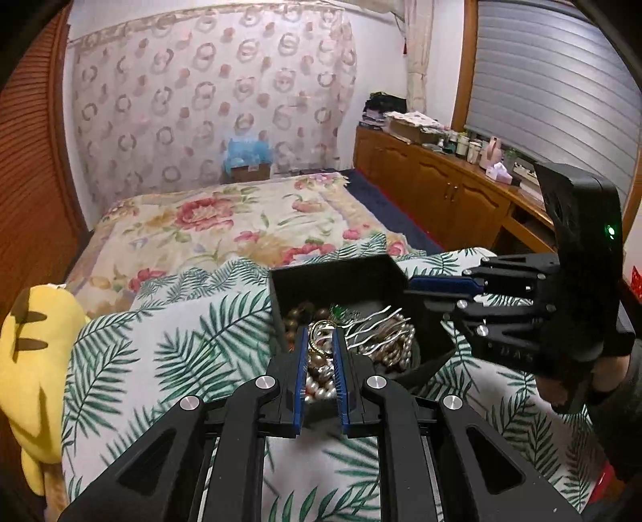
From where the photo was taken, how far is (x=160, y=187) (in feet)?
5.147

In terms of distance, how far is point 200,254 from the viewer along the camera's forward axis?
748mm

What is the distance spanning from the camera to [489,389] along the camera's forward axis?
194 mm

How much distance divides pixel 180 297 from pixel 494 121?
207.0 centimetres

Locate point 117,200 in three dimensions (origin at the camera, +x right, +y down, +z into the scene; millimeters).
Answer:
(-1647, -591, 1429)

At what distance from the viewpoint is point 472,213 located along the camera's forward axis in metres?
1.191

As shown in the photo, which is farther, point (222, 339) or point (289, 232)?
point (289, 232)

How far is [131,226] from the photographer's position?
0.811 m

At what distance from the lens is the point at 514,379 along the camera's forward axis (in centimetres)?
20.0

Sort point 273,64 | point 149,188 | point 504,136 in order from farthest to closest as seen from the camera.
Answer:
point 149,188, point 273,64, point 504,136

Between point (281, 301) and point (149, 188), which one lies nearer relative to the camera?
point (281, 301)

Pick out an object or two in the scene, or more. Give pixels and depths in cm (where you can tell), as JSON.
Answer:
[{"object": "pearl", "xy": [318, 353], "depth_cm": 19.5}, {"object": "silver hair comb", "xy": [373, 321], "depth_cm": 22.5}, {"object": "floral bedspread", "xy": [225, 225], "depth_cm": 89.9}, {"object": "yellow plush toy", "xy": [28, 353]}, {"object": "black open box", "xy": [341, 276], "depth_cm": 24.8}]

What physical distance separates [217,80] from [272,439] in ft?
6.628

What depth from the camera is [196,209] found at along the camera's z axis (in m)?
0.983

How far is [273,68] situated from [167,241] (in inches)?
61.28

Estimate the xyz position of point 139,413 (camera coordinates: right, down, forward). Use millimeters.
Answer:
(-163, 125, 148)

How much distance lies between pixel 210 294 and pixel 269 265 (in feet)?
0.695

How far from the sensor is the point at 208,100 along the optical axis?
1.344 metres
